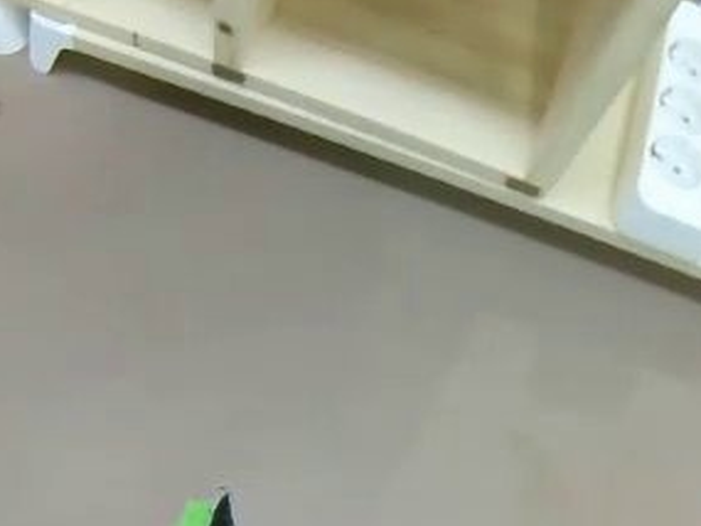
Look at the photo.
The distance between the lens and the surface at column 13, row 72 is 57.8 centimetres.
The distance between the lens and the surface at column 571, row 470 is 51.8 centimetres.
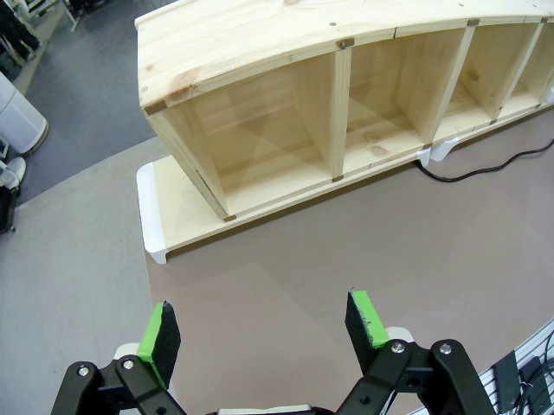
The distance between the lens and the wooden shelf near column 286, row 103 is 58.1 centimetres.
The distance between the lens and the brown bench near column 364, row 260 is 51.6 centimetres.
